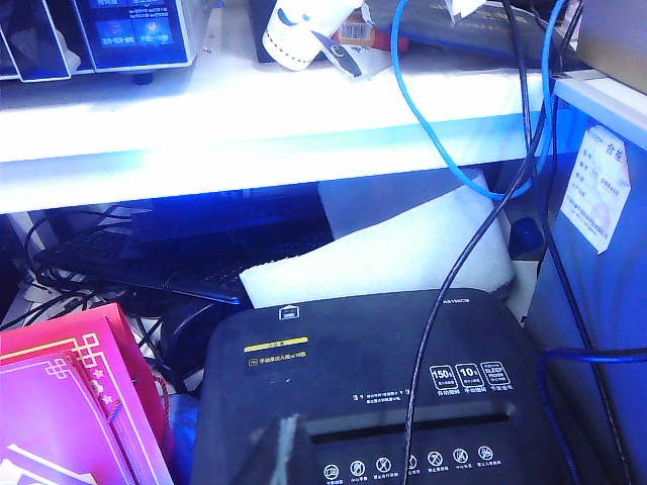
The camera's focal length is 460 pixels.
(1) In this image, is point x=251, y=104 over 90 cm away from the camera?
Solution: No
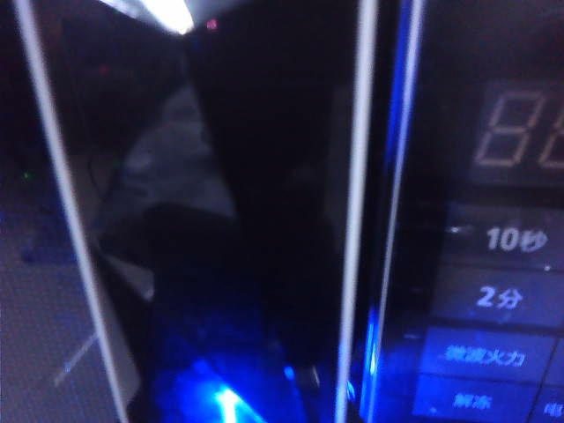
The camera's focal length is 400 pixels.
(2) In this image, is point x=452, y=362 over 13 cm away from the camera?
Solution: No
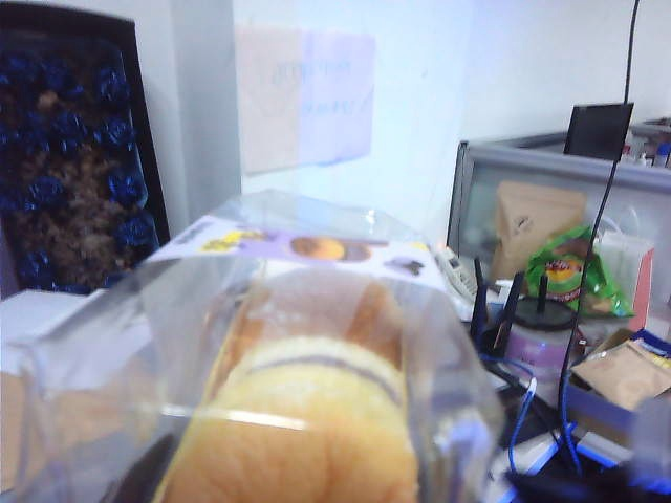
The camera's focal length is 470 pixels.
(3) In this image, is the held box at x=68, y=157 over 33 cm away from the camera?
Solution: Yes
